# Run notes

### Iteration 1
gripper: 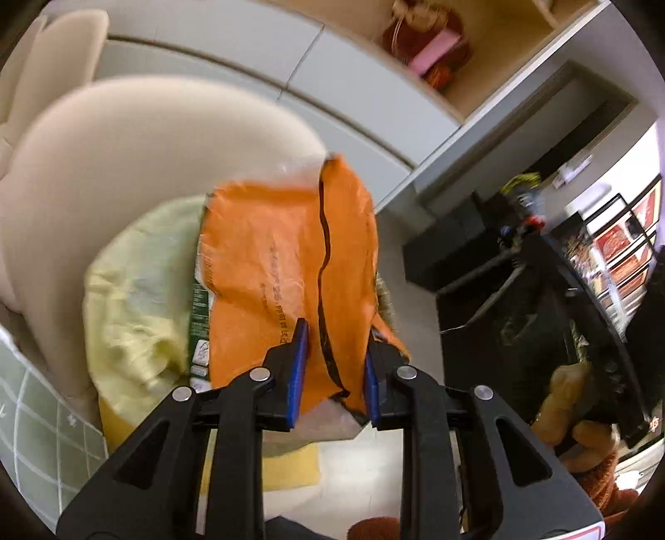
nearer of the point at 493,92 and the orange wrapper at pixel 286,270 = the orange wrapper at pixel 286,270
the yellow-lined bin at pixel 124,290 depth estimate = 114 millimeters
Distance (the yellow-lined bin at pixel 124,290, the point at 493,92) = 774 millimeters
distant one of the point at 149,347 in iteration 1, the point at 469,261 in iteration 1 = the point at 469,261 in iteration 1
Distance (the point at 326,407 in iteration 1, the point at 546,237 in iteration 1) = 143 millimeters

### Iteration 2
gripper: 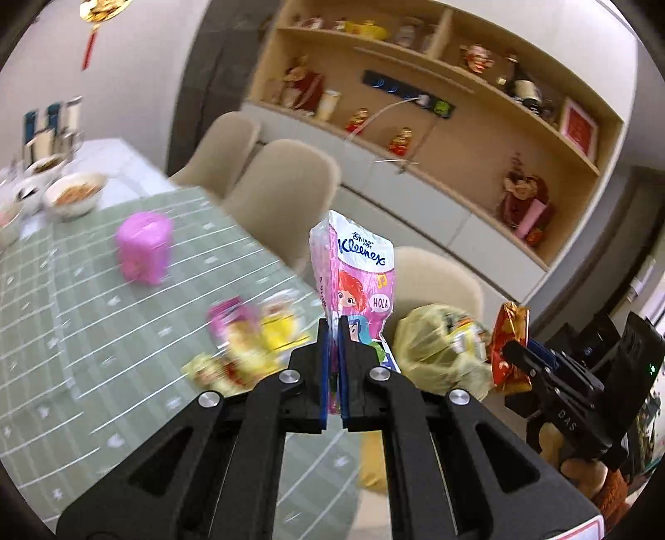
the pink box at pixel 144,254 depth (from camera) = 292 millimeters
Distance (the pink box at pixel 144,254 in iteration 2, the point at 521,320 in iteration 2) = 463 millimeters
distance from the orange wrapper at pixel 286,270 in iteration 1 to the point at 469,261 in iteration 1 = 1636 millimeters
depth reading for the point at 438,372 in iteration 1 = 1457 millimeters
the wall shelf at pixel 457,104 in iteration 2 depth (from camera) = 921 millimeters
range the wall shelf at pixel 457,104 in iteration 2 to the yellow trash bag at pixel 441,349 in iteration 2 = 1118 millimeters
